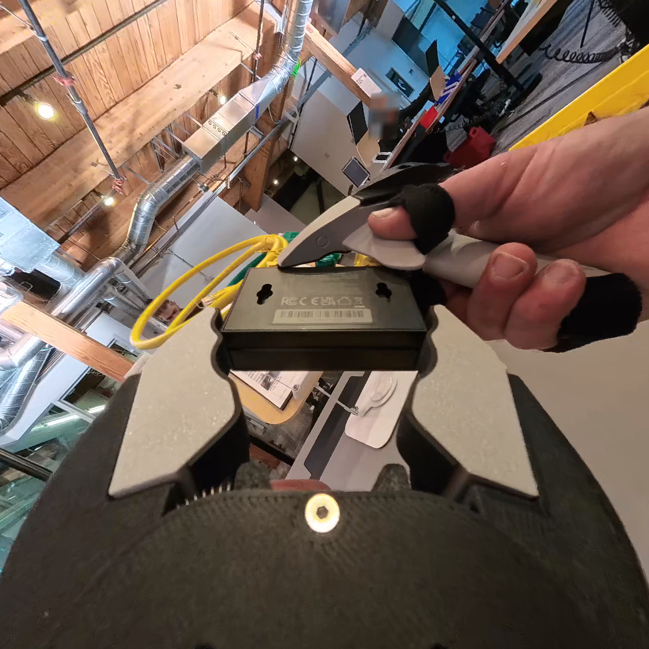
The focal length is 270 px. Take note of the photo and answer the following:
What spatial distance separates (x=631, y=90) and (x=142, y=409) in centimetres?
62.1

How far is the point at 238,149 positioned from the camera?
496.8cm

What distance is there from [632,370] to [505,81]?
449.8cm

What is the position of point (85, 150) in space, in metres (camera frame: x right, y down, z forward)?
(-2.347, -1.708, 2.668)

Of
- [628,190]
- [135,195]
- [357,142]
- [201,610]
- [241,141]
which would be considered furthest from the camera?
[241,141]

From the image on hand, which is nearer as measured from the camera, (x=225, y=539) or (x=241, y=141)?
(x=225, y=539)

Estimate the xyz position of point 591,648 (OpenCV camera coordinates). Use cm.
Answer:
(3.6, 4.4, 3.7)

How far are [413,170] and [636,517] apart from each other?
0.282m

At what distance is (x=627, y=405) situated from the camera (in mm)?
230

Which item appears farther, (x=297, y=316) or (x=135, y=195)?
(x=135, y=195)

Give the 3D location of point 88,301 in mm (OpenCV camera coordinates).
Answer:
(-2371, -233, 2738)

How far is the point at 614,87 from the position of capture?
361mm

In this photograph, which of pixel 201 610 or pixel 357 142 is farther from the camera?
pixel 357 142

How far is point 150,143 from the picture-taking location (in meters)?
3.523

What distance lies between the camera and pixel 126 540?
4.9cm

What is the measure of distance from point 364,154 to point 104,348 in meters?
3.013

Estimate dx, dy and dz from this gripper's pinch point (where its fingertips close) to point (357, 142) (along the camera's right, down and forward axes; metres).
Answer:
(0.313, -1.702, 2.423)

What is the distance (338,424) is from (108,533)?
637mm

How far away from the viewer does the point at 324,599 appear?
4.0cm

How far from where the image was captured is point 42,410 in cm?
322.0

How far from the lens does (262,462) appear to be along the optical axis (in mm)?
2733

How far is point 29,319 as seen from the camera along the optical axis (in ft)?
7.407

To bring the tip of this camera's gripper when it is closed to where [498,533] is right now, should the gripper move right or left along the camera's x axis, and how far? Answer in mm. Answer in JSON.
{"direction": "right", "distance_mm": 30}

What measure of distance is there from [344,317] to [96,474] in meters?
0.087

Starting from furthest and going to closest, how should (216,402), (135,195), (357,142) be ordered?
(135,195), (357,142), (216,402)

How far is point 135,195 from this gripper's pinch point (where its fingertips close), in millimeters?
4936

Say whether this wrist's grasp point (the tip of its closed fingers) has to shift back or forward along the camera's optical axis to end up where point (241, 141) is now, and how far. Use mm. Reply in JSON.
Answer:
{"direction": "forward", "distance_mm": 4817}
